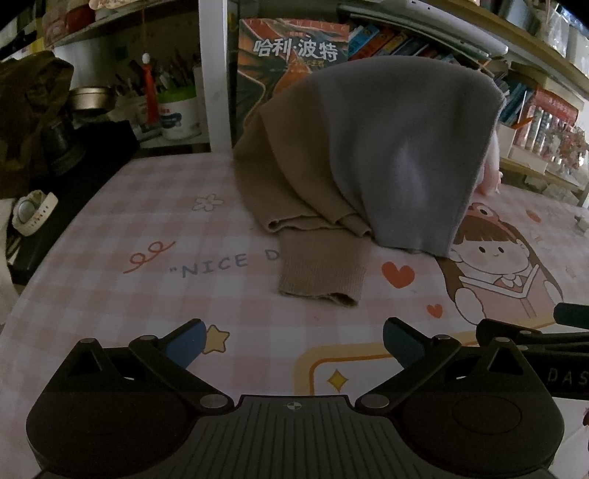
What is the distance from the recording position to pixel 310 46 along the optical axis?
0.31 m

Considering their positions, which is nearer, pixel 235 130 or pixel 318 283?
pixel 318 283

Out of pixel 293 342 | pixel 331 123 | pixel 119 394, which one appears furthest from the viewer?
pixel 331 123

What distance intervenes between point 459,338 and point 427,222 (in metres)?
0.12

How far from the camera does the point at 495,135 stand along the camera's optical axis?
12.57 inches

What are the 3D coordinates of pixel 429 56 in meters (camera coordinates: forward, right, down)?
(0.366, 0.256, -0.362)

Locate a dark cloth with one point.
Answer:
(26, 110)

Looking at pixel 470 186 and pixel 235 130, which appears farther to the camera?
pixel 235 130

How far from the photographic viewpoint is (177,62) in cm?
50.5

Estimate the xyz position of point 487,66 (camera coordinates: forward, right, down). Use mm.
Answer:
(362, 413, -389)

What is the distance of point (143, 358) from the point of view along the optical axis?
2.93 inches

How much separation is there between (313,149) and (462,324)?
0.24 m

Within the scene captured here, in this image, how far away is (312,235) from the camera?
0.28 m

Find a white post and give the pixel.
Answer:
(211, 74)

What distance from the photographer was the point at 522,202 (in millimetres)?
384

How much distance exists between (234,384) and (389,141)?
0.24 metres

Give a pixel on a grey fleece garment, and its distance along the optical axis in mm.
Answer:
[401, 147], 222 mm

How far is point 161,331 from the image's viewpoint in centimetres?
19.7

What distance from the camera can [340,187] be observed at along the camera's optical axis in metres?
0.29

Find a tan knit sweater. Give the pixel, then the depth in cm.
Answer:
[294,192], 31.8 cm

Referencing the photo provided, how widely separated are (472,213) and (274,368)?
0.35m
